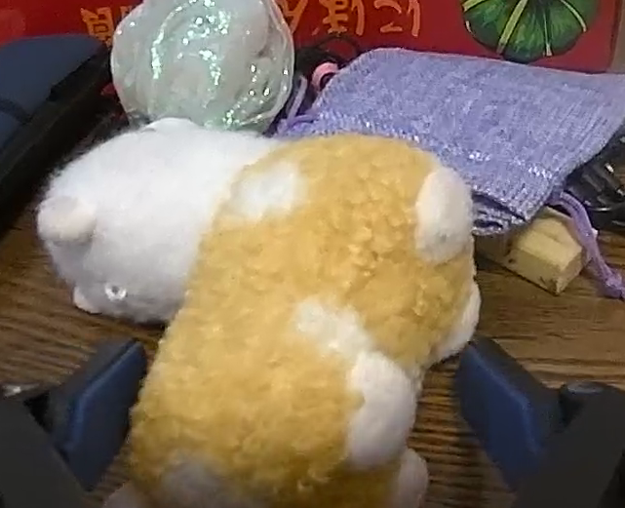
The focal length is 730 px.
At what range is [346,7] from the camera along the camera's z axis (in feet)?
0.945

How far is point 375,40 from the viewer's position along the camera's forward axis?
29.6cm

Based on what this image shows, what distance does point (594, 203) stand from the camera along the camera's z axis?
0.213 metres

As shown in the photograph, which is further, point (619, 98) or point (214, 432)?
point (619, 98)

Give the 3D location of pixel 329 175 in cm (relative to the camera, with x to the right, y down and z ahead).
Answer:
(0.4, -1.7, 15.6)

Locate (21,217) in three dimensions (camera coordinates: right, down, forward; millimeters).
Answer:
(-105, -12, 249)

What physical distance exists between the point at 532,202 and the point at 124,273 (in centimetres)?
10.7

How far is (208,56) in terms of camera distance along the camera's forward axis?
0.216 m

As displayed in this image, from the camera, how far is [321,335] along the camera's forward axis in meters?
0.128

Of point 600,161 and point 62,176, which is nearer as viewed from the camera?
point 62,176

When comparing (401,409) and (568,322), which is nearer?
(401,409)

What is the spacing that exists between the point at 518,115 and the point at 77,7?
0.668 ft

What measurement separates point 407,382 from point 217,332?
35mm

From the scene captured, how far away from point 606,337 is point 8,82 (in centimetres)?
23.5

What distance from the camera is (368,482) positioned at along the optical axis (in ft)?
0.386

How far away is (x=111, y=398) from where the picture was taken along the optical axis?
4.50 inches

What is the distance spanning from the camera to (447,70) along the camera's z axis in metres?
0.251

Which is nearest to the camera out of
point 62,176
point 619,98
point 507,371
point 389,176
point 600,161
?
point 507,371

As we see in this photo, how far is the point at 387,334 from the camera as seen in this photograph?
0.138m

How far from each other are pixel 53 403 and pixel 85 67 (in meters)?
0.213

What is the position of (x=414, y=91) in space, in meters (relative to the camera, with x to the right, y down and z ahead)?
(0.035, -0.054, 0.238)

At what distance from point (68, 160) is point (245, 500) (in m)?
0.194

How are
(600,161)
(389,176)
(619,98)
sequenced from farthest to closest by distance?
(619,98), (600,161), (389,176)
